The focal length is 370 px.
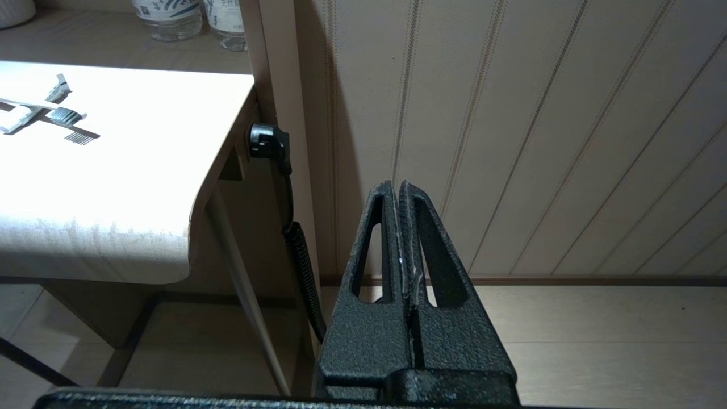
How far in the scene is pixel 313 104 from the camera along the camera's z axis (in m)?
0.647

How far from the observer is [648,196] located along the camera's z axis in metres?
0.810

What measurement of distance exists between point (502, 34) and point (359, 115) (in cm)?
26.1

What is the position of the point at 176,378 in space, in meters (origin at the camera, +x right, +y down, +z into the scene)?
(-0.486, 0.463, 0.946)

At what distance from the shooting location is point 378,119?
2.191 feet

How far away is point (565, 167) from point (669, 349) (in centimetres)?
69.1

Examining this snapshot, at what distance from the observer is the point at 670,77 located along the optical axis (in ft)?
1.963

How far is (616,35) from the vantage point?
0.549 metres

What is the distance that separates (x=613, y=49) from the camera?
56.4 centimetres

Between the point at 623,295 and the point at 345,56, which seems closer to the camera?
the point at 345,56

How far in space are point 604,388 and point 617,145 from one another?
25.52 inches

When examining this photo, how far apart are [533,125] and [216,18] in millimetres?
551

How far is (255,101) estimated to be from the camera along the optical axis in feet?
1.436

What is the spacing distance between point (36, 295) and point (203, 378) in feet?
1.986

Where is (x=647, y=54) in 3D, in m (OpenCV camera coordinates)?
(0.442, -0.226, 0.571)

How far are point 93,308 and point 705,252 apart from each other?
1.566m

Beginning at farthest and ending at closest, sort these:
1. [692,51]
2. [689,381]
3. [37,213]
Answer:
1. [689,381]
2. [692,51]
3. [37,213]

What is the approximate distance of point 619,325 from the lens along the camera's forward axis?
104.2cm

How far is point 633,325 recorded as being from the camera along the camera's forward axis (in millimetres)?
1043

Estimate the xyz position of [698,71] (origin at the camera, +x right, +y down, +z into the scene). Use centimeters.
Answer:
(54.0, -20.5, 59.2)

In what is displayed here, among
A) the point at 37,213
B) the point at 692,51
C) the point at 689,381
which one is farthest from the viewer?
the point at 689,381

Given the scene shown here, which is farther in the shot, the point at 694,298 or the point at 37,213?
the point at 694,298

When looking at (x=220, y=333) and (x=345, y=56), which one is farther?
(x=220, y=333)
